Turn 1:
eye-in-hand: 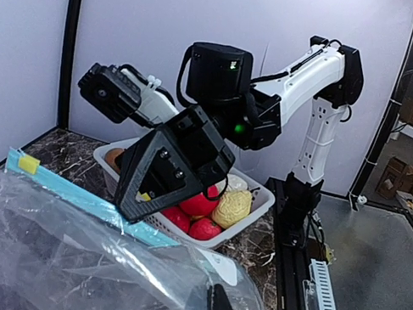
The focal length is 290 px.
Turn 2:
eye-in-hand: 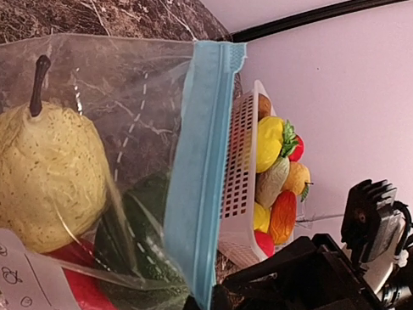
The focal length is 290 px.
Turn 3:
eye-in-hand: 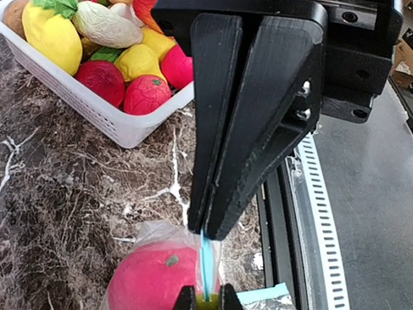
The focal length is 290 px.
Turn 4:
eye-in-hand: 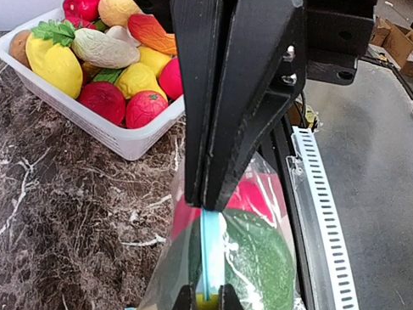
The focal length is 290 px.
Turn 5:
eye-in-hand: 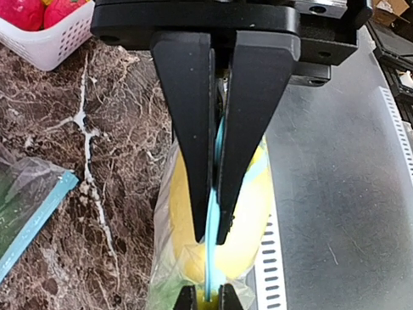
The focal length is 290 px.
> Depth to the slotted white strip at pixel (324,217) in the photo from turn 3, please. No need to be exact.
40 centimeters
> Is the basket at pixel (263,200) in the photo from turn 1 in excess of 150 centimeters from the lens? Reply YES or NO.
NO
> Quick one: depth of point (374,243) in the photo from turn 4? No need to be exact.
38 centimeters
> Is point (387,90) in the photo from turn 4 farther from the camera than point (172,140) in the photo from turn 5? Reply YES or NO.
YES
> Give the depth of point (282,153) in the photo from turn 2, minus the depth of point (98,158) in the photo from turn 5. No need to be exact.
18 centimeters
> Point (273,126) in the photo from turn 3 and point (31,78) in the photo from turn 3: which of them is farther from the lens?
point (31,78) in the photo from turn 3
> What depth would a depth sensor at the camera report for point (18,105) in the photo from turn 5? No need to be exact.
29 centimeters
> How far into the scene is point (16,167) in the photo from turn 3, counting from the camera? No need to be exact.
31 centimeters
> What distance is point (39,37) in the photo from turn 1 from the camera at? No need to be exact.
67 centimeters
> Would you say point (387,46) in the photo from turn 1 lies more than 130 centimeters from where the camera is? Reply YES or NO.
NO
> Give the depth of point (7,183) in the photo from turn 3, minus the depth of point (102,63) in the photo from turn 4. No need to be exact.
-10 centimeters
